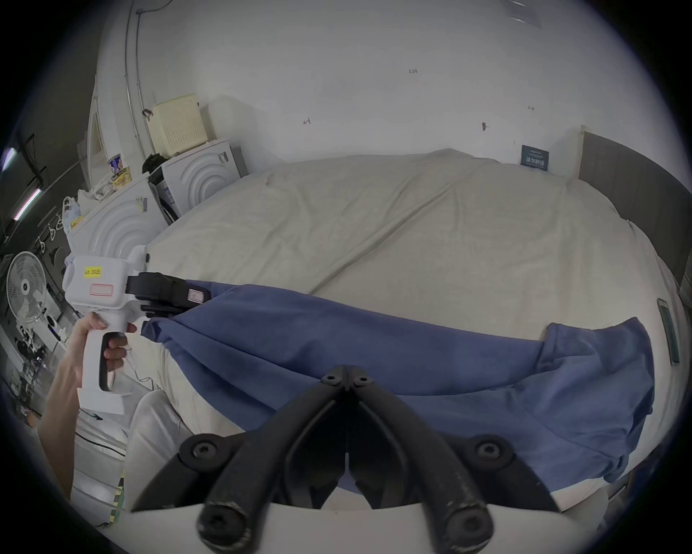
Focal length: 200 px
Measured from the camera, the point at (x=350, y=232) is 35 cm away.
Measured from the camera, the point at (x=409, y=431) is 5 cm away.
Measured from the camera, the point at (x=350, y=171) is 67 cm away.
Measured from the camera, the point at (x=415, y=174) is 55 cm away.
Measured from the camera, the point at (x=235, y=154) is 130 cm away.
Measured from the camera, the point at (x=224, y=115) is 107 cm away.
